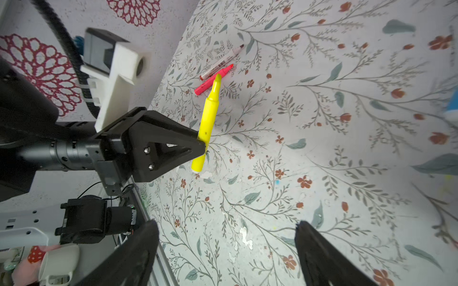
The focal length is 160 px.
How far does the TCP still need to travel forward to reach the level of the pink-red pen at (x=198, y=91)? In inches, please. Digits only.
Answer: 13.8
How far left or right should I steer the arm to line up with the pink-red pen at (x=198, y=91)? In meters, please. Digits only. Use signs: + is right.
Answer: -0.070
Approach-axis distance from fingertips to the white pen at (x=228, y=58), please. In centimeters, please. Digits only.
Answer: 34.5
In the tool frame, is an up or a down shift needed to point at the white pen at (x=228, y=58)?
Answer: up
